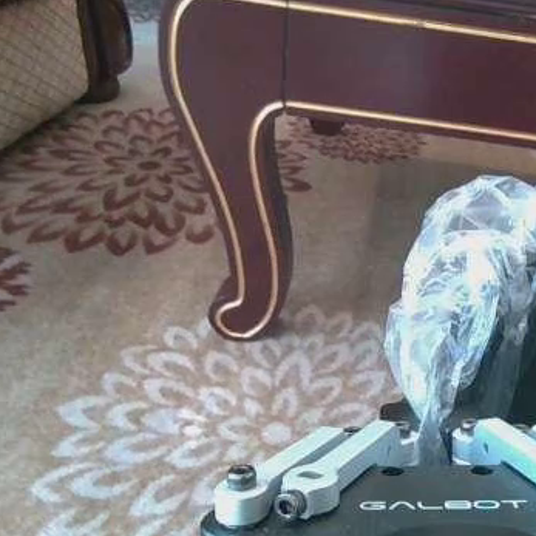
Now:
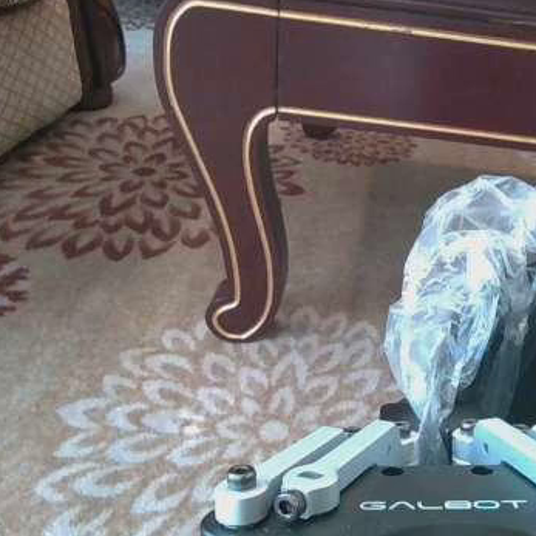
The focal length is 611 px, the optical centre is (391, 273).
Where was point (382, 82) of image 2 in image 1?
[393, 77]
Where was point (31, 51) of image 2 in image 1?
[37, 42]
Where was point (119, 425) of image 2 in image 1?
[119, 424]
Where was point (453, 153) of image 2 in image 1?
[462, 151]
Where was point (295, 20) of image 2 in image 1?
[304, 12]
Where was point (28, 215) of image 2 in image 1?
[31, 208]
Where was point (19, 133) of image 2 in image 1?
[23, 125]
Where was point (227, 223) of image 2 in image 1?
[232, 218]
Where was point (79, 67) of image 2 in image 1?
[85, 59]
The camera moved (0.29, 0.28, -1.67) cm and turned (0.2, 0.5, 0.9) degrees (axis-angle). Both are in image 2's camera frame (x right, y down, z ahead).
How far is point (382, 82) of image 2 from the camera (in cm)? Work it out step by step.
Match in image 1: (393, 77)
Lens distortion: small
With the camera's turn undone = (393, 77) rotated by (-0.2, -0.5, -0.9) degrees = (385, 79)
Shift in x = 385 - 382 = 3 px, too small to triangulate
Estimated depth: about 57.5 cm
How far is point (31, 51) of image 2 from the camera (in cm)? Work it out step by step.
Match in image 1: (37, 42)
Lens distortion: small
With the camera's turn undone = (37, 42) rotated by (-0.2, -0.5, -0.9) degrees = (27, 49)
Shift in x = 27 - 31 = -4 px, too small to triangulate
Estimated depth: about 104.1 cm
